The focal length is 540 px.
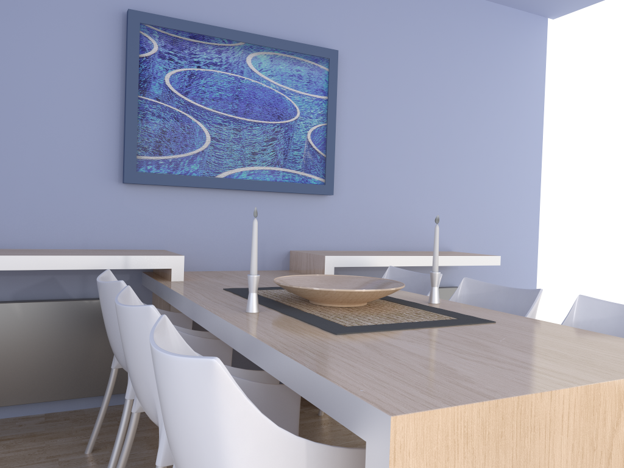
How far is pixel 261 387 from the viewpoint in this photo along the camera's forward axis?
4.60 ft

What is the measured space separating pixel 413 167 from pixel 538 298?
1816 millimetres

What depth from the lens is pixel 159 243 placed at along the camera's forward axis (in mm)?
2986

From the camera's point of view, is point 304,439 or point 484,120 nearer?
point 304,439

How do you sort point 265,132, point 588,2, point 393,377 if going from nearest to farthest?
1. point 393,377
2. point 265,132
3. point 588,2

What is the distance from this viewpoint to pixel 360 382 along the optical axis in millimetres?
1035

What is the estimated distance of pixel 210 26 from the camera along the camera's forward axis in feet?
9.83

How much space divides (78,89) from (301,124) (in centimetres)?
124

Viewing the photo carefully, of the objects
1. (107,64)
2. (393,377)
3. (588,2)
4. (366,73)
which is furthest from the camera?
(588,2)

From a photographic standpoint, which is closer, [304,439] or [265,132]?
[304,439]

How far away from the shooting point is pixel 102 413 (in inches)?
91.1

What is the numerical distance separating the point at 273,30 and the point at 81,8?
1.06 m

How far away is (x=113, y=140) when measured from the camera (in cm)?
286

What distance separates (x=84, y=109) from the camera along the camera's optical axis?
279 cm

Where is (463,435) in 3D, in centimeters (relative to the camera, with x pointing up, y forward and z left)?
(-35, 93, -26)

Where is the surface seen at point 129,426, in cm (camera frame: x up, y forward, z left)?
(-65, 181, 61)

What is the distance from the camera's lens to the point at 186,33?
2943 millimetres

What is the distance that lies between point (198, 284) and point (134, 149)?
2.87 feet

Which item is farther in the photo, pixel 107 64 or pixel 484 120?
pixel 484 120

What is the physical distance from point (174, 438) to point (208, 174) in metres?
2.14

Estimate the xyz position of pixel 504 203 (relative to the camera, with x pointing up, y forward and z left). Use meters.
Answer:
(0.24, 4.14, -1.47)

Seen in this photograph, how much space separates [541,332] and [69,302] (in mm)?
2203

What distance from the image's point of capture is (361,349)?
131cm
